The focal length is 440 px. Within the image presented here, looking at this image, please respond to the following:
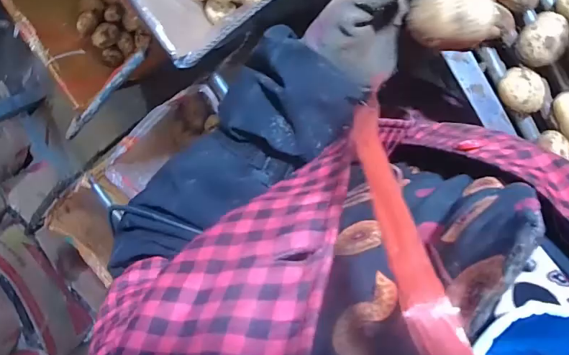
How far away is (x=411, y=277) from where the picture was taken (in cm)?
11.7

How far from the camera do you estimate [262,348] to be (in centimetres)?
15.4

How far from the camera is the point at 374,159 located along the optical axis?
16.2 cm

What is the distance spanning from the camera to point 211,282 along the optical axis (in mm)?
190

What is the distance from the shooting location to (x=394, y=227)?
0.436ft

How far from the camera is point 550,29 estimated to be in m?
0.366
